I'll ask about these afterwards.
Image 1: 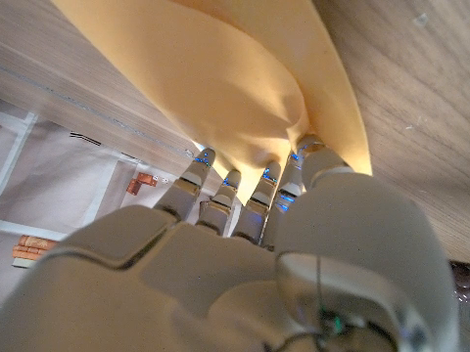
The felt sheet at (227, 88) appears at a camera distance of 4.7 in.
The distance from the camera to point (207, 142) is 6.6 in.
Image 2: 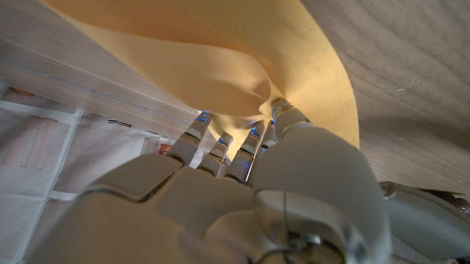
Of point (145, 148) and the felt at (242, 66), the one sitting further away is point (145, 148).
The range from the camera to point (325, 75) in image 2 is 4.0 in.
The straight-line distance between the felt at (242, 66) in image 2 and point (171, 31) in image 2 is 1.7 in.
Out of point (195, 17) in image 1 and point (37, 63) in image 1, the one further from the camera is point (37, 63) in image 1.
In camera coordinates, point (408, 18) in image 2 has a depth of 2.7 in.
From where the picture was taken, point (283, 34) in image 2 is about 3.3 in away.
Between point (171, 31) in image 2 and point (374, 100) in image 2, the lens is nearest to point (171, 31) in image 2.
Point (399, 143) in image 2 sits 6.8 in from the camera.
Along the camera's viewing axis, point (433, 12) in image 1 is 2.6 in out.
